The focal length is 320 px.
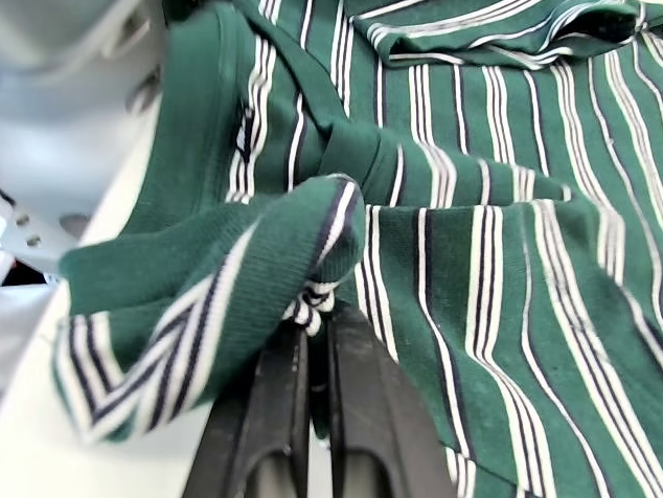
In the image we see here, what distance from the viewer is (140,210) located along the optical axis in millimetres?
124

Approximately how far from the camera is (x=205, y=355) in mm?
59

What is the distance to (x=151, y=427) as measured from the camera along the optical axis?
0.060m

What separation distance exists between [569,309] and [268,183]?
13.8 centimetres

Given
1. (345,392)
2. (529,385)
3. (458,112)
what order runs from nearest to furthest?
1. (345,392)
2. (529,385)
3. (458,112)

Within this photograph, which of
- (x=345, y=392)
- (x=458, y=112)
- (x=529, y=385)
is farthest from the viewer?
(x=458, y=112)

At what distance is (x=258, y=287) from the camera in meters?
0.063

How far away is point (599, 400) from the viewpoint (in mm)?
125

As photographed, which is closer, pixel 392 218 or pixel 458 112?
pixel 392 218

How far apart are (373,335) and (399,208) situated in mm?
63

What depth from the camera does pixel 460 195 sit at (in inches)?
5.85

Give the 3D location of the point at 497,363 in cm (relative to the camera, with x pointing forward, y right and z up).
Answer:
(11.6, 6.2, -4.3)

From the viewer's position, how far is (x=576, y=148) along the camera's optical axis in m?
0.191

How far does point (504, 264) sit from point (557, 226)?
41 mm

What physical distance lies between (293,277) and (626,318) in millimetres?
168

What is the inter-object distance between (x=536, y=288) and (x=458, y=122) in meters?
0.098

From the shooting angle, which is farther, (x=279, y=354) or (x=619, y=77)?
(x=619, y=77)

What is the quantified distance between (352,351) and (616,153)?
22.4cm

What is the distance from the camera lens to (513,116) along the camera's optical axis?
19.0cm

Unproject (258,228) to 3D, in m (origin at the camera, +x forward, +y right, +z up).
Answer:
(0.067, -0.015, 0.004)

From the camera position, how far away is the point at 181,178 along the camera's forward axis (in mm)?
130

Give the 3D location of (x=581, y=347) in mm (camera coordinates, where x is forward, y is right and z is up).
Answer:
(128, 102, -40)
